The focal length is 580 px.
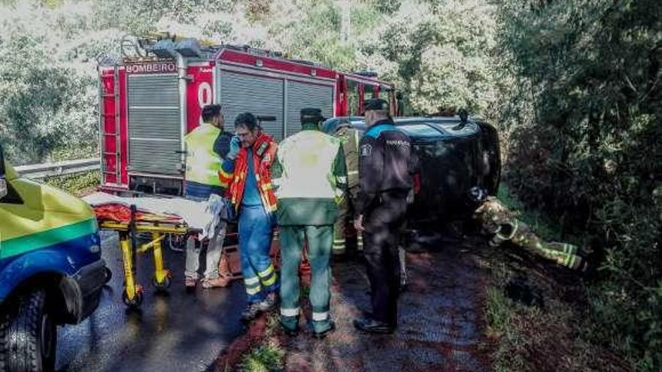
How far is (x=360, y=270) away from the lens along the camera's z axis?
6.65 metres

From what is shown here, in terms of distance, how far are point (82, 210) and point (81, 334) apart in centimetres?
135

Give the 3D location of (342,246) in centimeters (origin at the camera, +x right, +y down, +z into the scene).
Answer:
(13, 68, 664)

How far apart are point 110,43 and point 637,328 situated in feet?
97.0

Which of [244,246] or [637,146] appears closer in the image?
[244,246]

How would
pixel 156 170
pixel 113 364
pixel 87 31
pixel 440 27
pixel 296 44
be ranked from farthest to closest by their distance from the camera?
pixel 87 31, pixel 296 44, pixel 440 27, pixel 156 170, pixel 113 364

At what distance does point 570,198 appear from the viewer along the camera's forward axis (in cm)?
893

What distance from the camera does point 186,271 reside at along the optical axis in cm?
624

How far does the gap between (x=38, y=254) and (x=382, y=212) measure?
247 centimetres

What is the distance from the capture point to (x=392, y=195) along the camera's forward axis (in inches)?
184

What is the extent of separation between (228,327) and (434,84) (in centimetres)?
1495

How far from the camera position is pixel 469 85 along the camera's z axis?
1886cm

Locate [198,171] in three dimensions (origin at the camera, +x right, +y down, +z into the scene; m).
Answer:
(-1.38, -0.15, 6.08)

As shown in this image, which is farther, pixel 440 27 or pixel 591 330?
pixel 440 27

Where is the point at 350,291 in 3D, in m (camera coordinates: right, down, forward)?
(0.19, 1.06, 5.85)

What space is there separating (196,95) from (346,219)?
2567mm

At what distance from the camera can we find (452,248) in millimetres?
7758

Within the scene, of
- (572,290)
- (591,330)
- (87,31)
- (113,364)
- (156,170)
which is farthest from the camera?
(87,31)

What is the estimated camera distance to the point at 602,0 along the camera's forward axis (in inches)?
290

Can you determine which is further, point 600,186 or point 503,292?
point 600,186

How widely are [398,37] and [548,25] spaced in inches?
446

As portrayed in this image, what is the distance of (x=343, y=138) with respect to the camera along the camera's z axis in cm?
652

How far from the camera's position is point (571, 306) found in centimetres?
620
